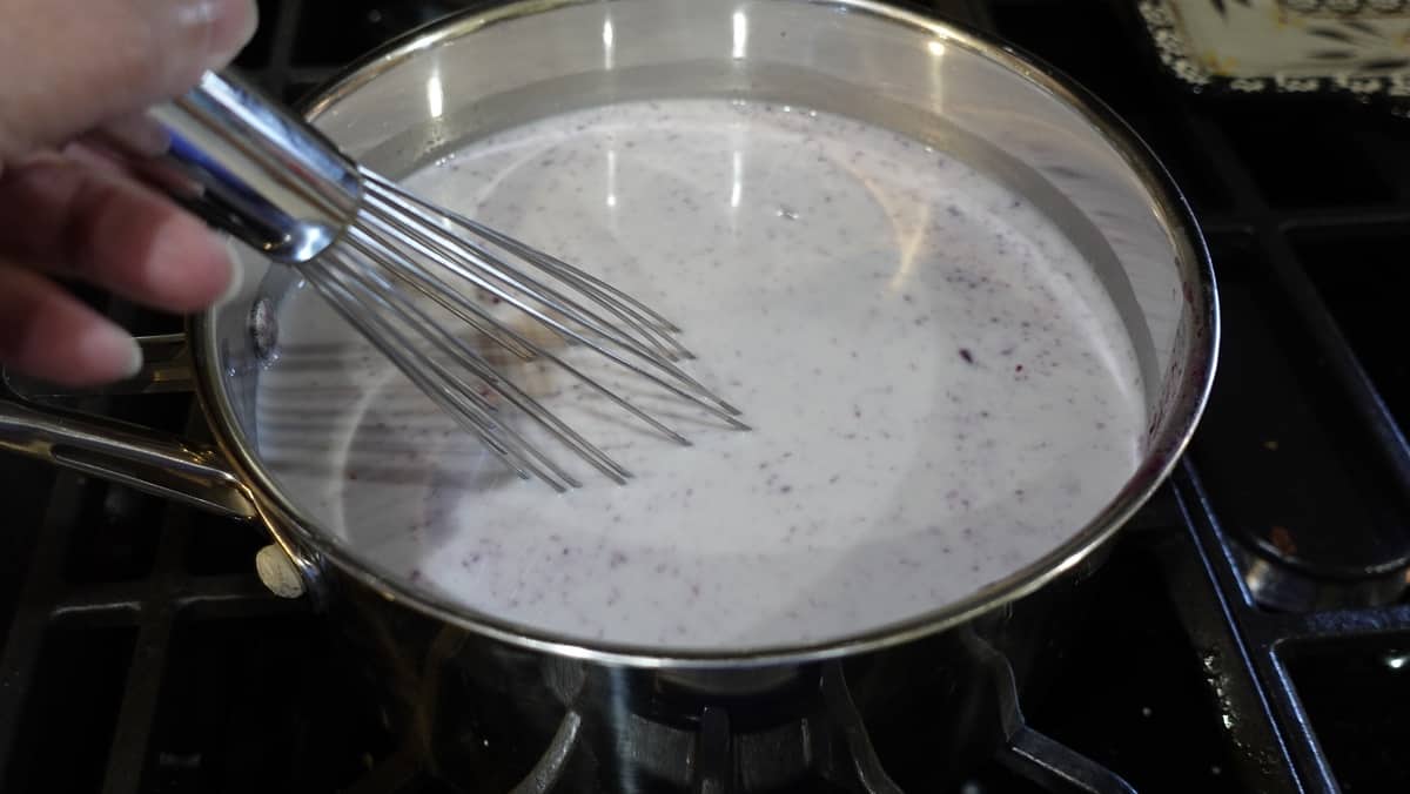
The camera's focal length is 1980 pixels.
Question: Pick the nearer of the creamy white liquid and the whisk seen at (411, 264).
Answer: the whisk

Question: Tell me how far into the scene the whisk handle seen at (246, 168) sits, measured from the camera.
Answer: 13.5 inches

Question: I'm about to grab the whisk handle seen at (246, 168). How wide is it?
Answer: 0.9 inches

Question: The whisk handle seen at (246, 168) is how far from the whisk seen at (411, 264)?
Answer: 2.3 inches

